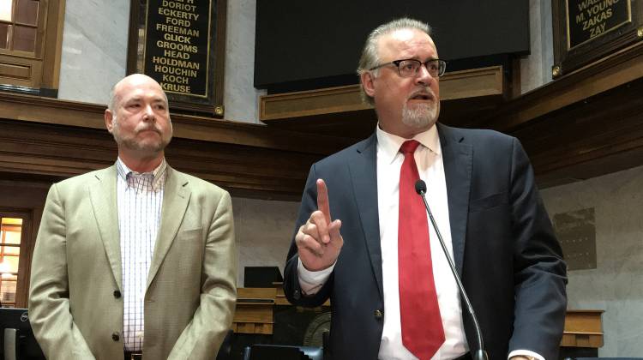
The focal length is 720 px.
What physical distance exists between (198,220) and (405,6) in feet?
14.4

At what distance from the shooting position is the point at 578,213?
6473mm

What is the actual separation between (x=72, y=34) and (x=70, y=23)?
0.10m

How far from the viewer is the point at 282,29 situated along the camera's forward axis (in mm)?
7020

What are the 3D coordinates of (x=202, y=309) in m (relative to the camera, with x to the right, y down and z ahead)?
(-0.43, 0.47, 2.59)

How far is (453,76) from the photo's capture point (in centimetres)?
619

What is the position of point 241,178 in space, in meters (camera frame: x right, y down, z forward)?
(-0.79, -0.01, 7.10)

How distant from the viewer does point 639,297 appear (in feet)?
19.0

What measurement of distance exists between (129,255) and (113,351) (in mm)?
349

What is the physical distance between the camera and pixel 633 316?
19.1 ft

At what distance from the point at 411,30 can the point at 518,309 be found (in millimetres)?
965

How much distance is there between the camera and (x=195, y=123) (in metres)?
6.76

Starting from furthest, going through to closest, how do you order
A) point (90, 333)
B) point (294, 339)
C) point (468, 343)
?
point (294, 339) → point (90, 333) → point (468, 343)

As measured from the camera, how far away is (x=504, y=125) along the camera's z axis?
644 centimetres

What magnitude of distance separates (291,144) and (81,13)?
2.30m

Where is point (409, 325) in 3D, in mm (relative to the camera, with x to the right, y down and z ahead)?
(226, 373, 1858)

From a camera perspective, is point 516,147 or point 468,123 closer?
point 516,147

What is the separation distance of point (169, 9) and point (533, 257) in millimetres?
5740

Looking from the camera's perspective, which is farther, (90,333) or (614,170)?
(614,170)

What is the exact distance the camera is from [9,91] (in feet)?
20.4

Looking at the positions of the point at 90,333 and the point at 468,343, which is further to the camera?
the point at 90,333

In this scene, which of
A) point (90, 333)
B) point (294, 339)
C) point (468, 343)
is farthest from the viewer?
point (294, 339)

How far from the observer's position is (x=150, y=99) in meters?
2.85
